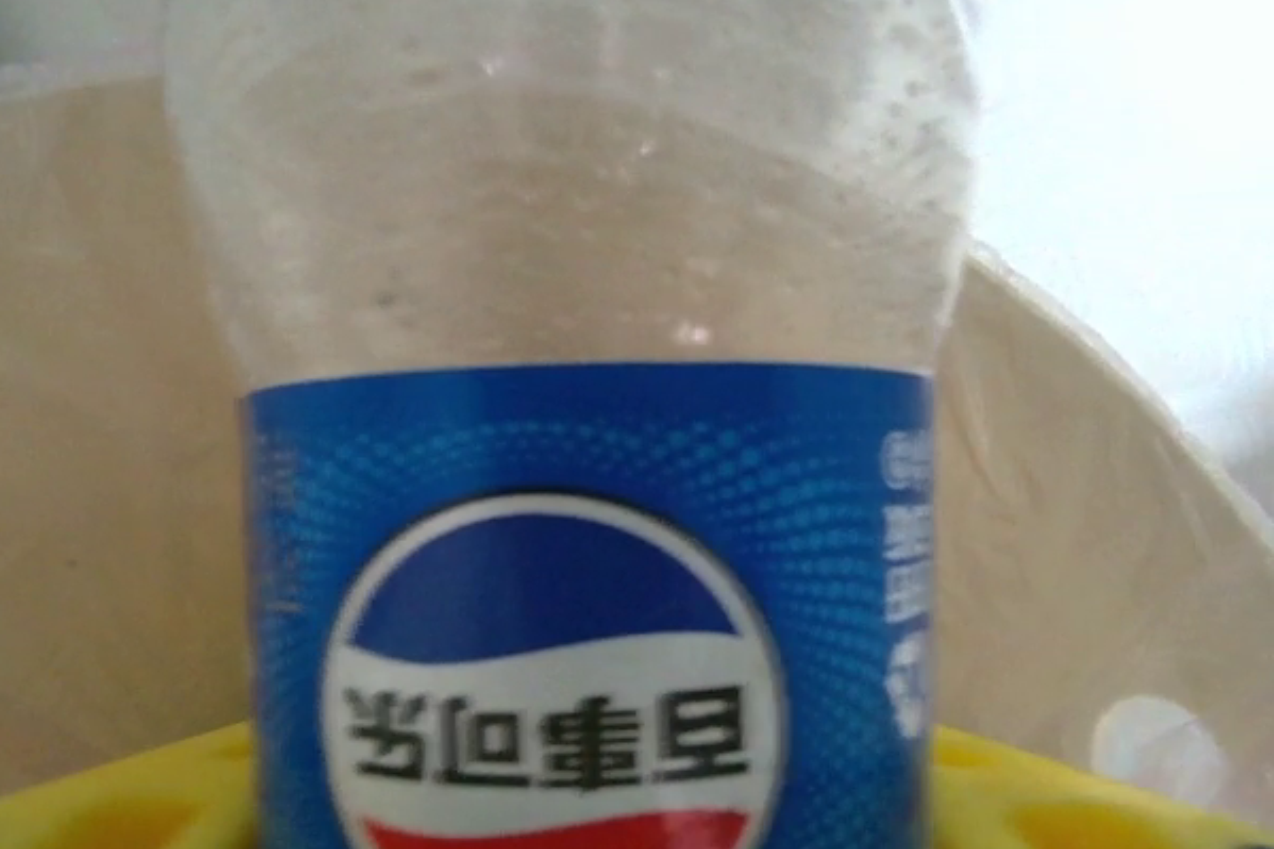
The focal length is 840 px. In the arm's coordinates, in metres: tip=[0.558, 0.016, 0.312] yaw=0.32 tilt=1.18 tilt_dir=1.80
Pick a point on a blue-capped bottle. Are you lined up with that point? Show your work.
Blue-capped bottle: pixel (658, 609)
Where the gripper would land if lowered straight down: (598, 753)
Error right in the image ≈ -0.004 m
Error up in the image ≈ -0.006 m (as if seen from straight overhead; perspective puts the point's pixel above the landing spot)
Image right, in the arm's axes = (cos(yaw), sin(yaw)) = (cos(0.32), sin(0.32)) = (0.949, 0.315)
Image up, in the arm's axes = (-sin(yaw), cos(yaw)) = (-0.315, 0.949)
Move = error right * image right + error up * image up = -0.004 * (0.949, 0.315) + (-0.006) * (-0.315, 0.949) = (-0.002, -0.007) m
Target = tip + move = (0.558, 0.016) + (-0.002, -0.007) = (0.556, 0.009) m
Length of the move = sqrt((-0.002)^2 + (-0.007)^2) = 0.007 m
Lined up (within 0.02 m)? 0.007 < 0.02, so yes
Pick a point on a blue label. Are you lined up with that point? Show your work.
Blue label: pixel (590, 620)
Where the gripper would land if lowered straight down: (598, 753)
Error right in the image ≈ -0.009 m
Error up in the image ≈ -0.006 m (as if seen from straight overhead; perspective puts the point's pixel above the landing spot)
Image right, in the arm's axes = (cos(yaw), sin(yaw)) = (cos(0.32), sin(0.32)) = (0.949, 0.315)
Image up, in the arm's axes = (-sin(yaw), cos(yaw)) = (-0.315, 0.949)
Move = error right * image right + error up * image up = -0.009 * (0.949, 0.315) + (-0.006) * (-0.315, 0.949) = (-0.007, -0.009) m
Target = tip + move = (0.558, 0.016) + (-0.007, -0.009) = (0.551, 0.007) m
Length of the move = sqrt((-0.007)^2 + (-0.009)^2) = 0.011 m
Lined up (within 0.02 m)? 0.011 < 0.02, so yes
